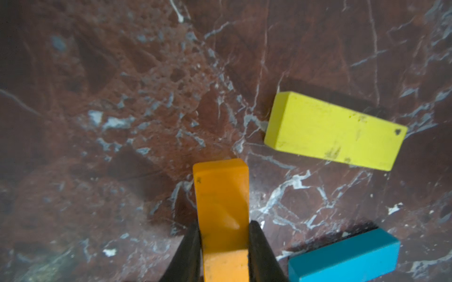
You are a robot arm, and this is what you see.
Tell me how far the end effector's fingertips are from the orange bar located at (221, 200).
24 mm
